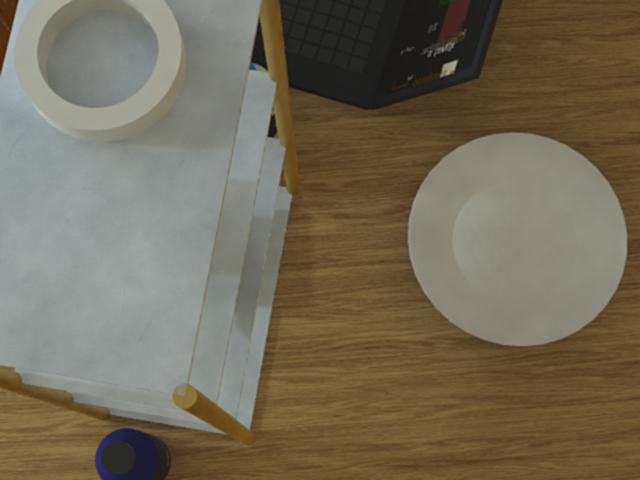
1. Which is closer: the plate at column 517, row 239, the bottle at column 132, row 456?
the bottle
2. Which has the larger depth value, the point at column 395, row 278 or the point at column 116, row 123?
the point at column 395, row 278
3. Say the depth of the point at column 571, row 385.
4.0 feet
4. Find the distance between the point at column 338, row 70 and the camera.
4.2 feet
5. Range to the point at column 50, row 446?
3.9 feet
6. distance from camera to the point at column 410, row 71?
3.9 feet
